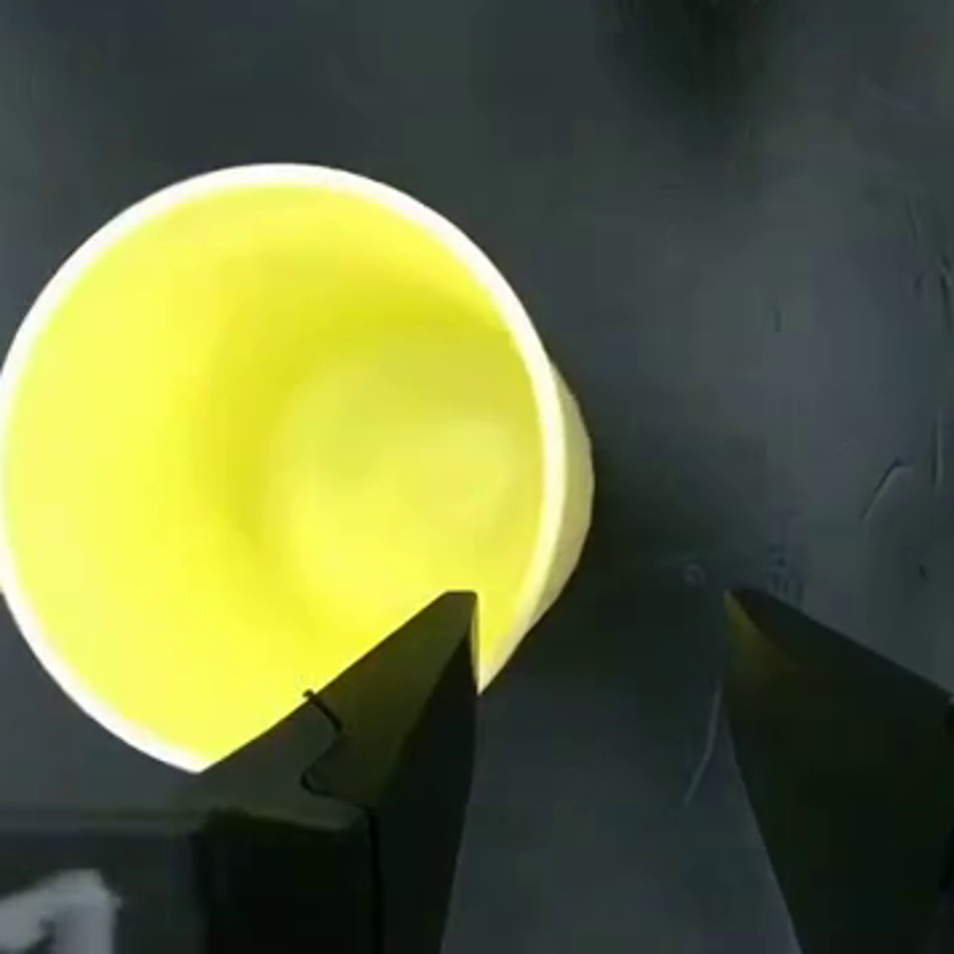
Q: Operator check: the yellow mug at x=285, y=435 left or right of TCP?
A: left
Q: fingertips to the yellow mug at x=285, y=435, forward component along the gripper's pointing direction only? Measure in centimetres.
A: 7.1
